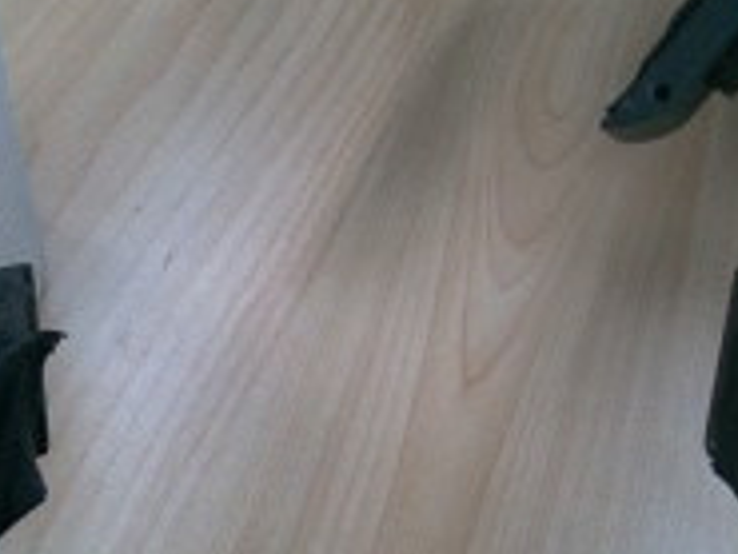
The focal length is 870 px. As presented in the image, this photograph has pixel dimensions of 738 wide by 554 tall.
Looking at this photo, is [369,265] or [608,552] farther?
[369,265]

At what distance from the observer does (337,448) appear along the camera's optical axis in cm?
19.7

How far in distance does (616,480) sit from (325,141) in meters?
0.117

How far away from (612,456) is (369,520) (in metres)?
0.062

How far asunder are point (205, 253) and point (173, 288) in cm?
1.3

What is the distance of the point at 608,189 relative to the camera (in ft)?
0.838

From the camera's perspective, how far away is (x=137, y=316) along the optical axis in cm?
20.4

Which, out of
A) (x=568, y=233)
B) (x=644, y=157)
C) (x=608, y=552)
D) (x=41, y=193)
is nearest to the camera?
(x=608, y=552)

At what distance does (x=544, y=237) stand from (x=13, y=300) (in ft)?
0.575

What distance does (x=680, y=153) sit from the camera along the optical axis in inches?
10.58

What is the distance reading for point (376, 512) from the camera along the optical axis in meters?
0.191

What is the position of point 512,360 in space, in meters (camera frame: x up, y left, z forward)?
(-0.021, -0.035, 0.219)

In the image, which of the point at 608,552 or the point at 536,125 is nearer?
the point at 608,552

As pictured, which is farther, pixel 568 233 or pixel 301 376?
pixel 568 233

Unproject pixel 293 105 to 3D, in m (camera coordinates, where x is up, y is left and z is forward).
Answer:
(0.049, 0.022, 0.250)

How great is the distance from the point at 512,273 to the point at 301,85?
8.2 centimetres

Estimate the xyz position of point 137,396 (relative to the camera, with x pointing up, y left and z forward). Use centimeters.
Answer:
(-2.7, 5.3, 19.4)

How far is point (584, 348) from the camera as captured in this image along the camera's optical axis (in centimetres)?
22.5

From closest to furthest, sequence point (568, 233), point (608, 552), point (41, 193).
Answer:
1. point (608, 552)
2. point (41, 193)
3. point (568, 233)

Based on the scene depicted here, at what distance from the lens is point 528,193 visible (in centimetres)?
24.9

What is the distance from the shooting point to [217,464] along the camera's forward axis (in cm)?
18.9

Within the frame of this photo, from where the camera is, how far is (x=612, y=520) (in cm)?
20.1

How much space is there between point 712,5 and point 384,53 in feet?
0.405
